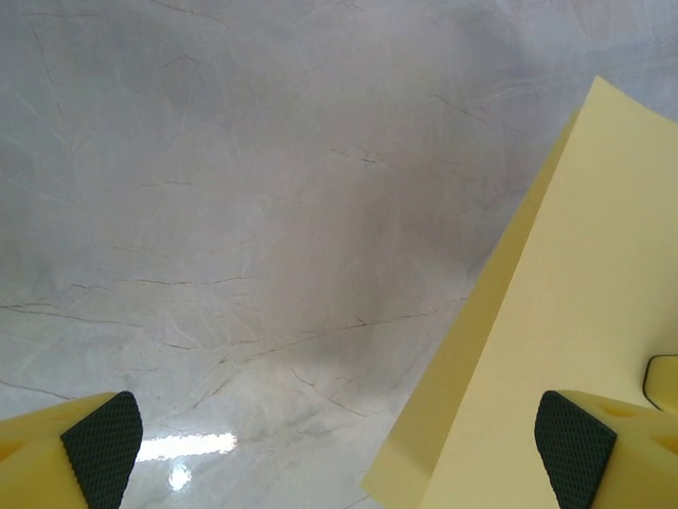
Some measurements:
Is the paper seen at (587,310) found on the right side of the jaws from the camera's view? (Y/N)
Y

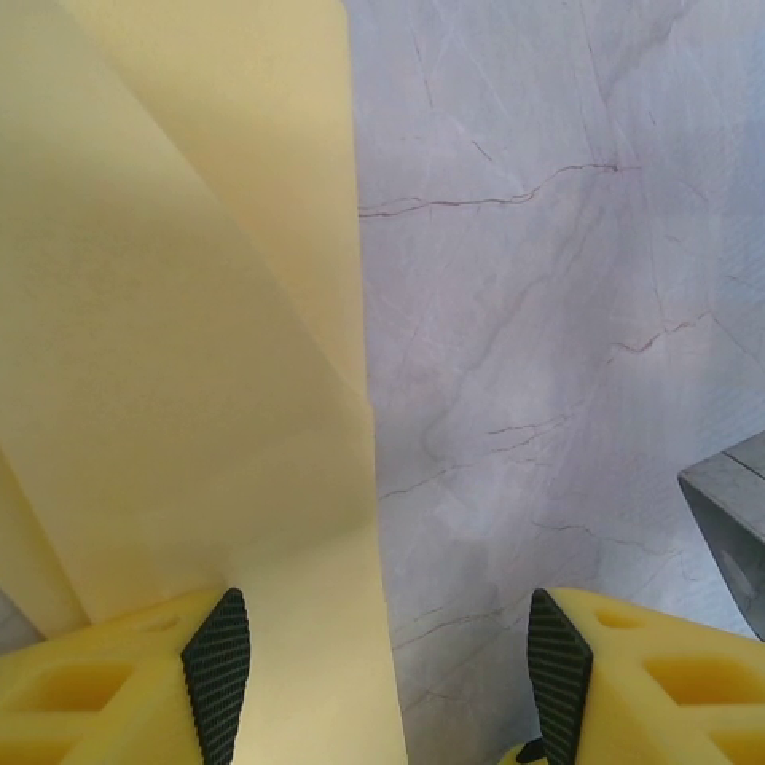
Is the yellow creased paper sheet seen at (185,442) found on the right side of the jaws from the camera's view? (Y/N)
N

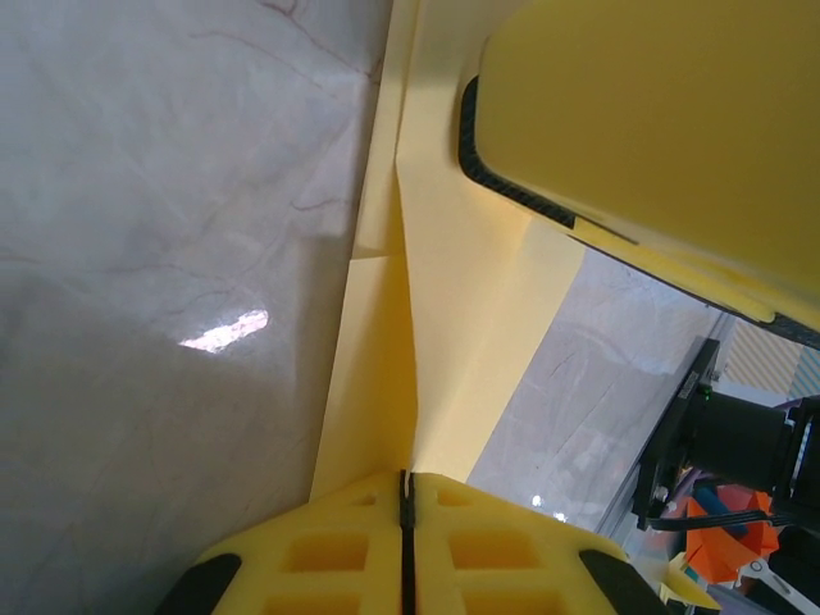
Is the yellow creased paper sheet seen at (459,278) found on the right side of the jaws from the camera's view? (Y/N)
Y

